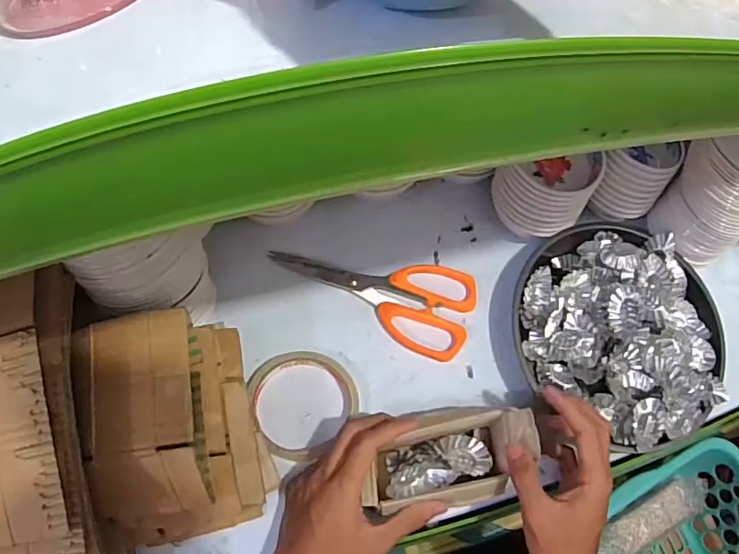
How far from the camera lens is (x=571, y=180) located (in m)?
0.468

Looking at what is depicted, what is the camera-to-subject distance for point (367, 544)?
35.2 cm

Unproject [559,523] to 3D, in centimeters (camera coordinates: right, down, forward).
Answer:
(13.0, 16.7, 34.3)

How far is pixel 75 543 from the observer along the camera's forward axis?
273 millimetres

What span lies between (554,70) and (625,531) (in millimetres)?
588

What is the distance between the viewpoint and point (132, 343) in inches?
14.02

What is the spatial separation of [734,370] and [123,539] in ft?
1.888

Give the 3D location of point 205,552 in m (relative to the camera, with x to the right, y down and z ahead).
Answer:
(-0.128, 0.213, 0.387)

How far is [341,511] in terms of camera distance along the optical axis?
0.354 metres

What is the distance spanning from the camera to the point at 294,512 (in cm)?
37.1

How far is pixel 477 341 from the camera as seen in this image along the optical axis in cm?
48.3

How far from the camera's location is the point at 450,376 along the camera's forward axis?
1.531 feet

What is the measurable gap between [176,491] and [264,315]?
0.188 metres

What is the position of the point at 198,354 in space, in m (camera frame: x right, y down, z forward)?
(-0.119, 0.054, 0.379)

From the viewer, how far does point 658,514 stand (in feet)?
1.819
